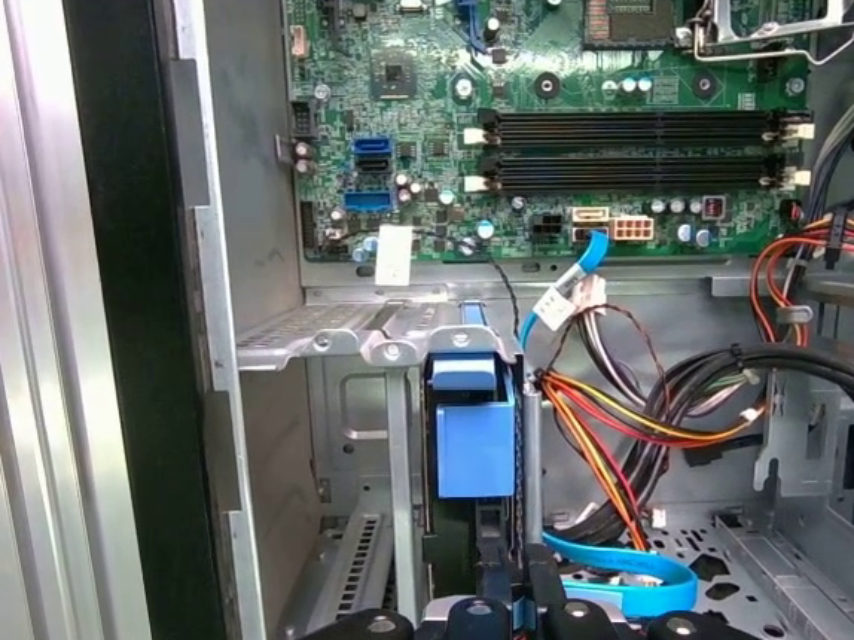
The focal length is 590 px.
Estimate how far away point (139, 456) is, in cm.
14.4
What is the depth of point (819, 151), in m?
0.300
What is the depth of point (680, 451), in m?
0.337
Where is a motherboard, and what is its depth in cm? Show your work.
Position in the image: (503, 116)
Endpoints: (292, 120), (807, 120)
Size in the image = 807 - 292 = 515 px
Real size ~ 24.2 cm
Distance from the camera = focal length * real size / size in the image = 590 * 24.2 / 515 = 27.7 cm
